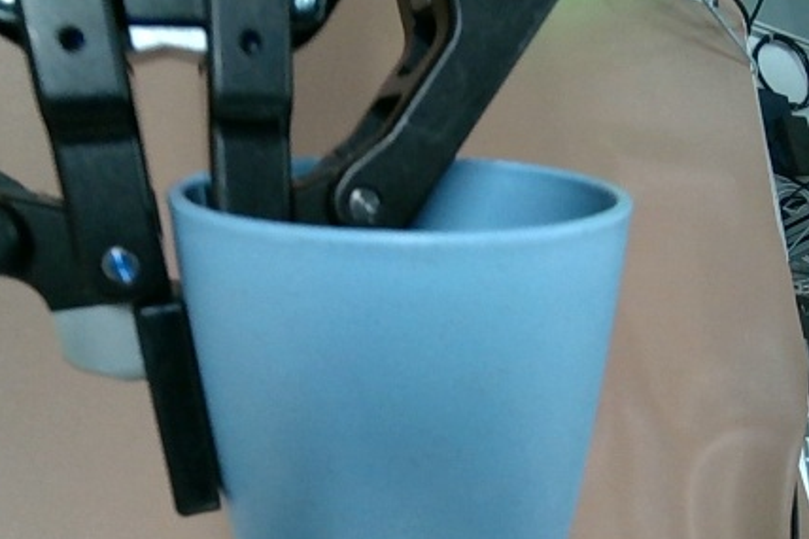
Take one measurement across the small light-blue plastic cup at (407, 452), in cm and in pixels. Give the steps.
Actual size ≈ 6.5 cm
Edges: (221, 465), (589, 441)
Apparent size = √((589 - 221)² + (465 - 441)²) = 369 px
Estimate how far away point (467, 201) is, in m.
0.144
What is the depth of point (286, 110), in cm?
11.5
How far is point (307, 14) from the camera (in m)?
0.115
